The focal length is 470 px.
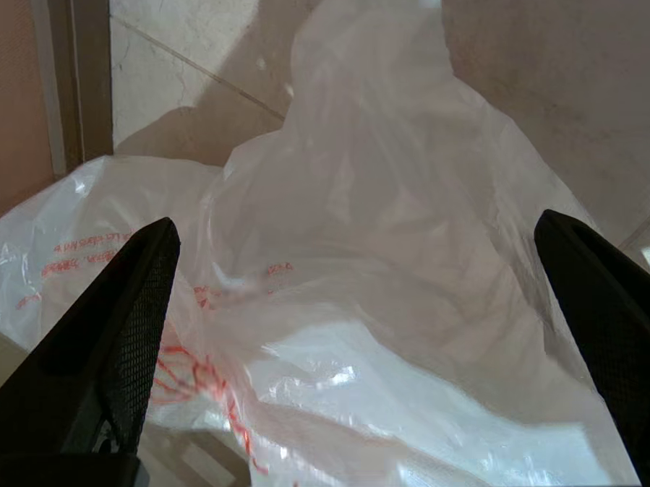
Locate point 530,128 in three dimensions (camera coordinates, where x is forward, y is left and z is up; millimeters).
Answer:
(213, -91, 51)

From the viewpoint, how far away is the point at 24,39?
0.26m

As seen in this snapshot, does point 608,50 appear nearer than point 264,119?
Yes

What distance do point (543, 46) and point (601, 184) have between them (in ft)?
0.21

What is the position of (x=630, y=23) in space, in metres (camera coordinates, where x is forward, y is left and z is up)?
(0.179, -0.113, 0.082)

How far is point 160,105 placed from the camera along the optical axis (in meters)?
0.31

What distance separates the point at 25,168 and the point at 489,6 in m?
0.28

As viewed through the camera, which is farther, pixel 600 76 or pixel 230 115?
pixel 230 115

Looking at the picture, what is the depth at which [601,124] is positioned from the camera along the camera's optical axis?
0.20m

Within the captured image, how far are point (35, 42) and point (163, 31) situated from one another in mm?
70

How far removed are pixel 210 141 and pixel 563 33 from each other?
0.21 meters

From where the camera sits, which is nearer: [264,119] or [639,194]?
[639,194]

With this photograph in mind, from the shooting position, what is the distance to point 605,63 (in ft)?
0.62

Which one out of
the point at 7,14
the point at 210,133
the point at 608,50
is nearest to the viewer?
the point at 608,50

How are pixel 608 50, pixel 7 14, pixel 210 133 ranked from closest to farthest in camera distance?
pixel 608 50 → pixel 7 14 → pixel 210 133

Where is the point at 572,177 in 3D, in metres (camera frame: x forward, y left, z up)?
(0.213, -0.110, 0.029)

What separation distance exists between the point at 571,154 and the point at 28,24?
0.936 feet

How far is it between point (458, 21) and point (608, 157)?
0.283ft

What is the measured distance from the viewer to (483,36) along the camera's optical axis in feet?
0.68

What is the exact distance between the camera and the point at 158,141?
0.33 m

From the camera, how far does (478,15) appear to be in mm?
203

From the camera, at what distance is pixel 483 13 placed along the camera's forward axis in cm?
20.2

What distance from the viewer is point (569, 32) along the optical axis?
19.0 centimetres
